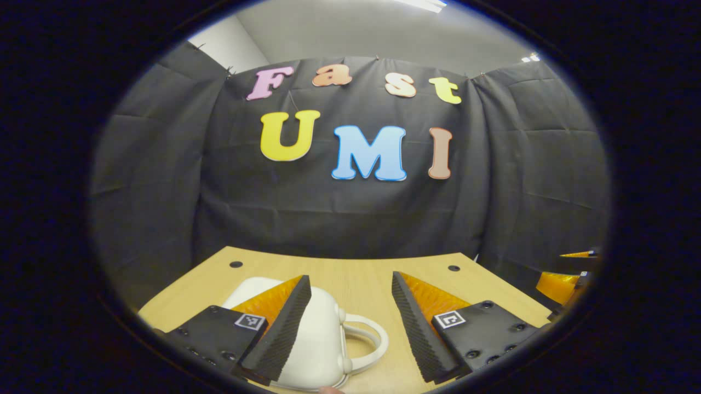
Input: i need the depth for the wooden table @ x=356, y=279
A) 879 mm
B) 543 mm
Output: B
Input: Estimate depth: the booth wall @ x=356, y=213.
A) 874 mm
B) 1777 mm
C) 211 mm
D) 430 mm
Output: A
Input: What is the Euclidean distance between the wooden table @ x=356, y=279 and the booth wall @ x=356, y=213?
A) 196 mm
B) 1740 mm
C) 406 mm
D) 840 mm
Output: C
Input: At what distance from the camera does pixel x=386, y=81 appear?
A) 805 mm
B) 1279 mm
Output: A
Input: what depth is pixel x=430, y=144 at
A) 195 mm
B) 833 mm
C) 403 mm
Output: B
